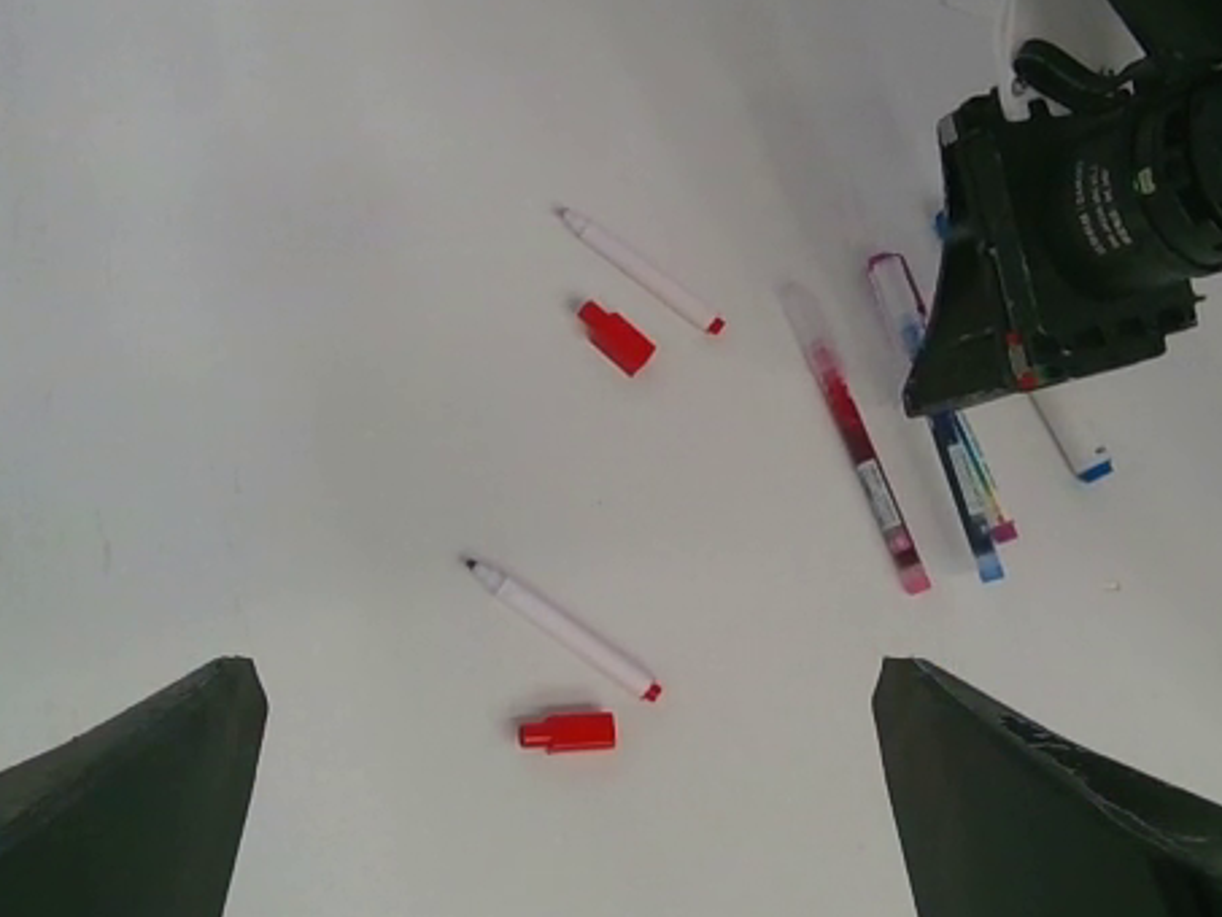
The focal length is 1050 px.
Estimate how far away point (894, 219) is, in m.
0.489
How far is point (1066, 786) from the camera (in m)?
0.095
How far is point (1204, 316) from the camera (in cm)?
52.0
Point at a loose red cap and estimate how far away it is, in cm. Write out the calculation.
Location: (565, 732)
Opposite edges: (516, 734), (616, 728)
Size in pixels = sqrt((616 - 516)**2 + (734 - 728)**2) = 100 px
Actual size ~ 3.6 cm
Distance = focal length * actual size / size in pixels = 1050 * 3.6 / 100 = 37.8 cm
